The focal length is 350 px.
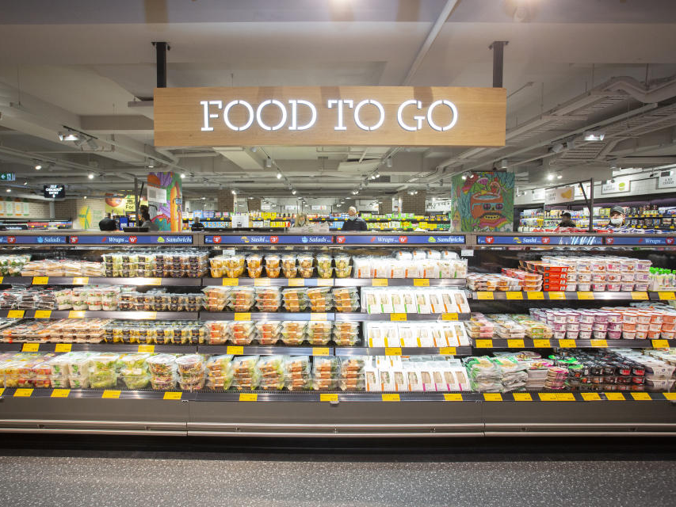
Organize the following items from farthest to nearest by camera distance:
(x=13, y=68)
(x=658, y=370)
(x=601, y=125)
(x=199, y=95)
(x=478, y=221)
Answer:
(x=478, y=221), (x=601, y=125), (x=13, y=68), (x=658, y=370), (x=199, y=95)

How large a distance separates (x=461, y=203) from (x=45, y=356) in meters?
9.86

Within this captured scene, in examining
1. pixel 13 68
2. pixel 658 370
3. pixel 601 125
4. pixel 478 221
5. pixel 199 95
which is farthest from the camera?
pixel 478 221

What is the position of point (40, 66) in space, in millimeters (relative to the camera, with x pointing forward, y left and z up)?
(5007, 4491, 2828)

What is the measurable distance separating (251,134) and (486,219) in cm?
868

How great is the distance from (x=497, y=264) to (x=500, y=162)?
335 inches

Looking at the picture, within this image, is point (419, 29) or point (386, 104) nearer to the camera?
point (386, 104)

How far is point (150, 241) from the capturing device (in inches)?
123

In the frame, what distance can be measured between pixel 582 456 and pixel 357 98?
11.3 ft

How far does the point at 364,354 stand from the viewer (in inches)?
119

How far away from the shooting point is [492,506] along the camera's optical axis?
2.46 metres

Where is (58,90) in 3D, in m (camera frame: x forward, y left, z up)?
(5.95, 5.01, 2.91)

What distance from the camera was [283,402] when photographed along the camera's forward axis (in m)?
2.83

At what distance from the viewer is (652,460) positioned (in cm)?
296

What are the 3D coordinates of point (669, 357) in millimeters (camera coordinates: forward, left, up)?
(3206, -2916, -920)

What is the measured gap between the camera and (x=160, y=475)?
2628mm

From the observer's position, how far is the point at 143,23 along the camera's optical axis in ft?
9.46

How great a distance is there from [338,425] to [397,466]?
1.84 feet

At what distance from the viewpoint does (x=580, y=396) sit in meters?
2.98

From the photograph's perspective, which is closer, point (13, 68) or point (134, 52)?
point (134, 52)

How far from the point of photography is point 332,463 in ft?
9.25

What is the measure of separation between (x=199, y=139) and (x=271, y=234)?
98cm

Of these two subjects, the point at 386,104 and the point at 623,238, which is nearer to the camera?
the point at 386,104
